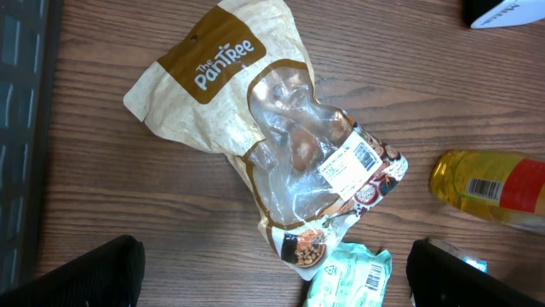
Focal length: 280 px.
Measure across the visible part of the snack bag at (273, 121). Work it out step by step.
Actual size ≈ 21.0 cm
Opposite edges: (186, 36), (365, 211)
Apparent size = √((365 − 186)² + (211 − 36)²) = 250 px
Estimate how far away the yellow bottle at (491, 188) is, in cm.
24.7
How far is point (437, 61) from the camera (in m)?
0.282
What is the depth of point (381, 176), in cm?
24.6
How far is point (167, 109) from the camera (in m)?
0.207
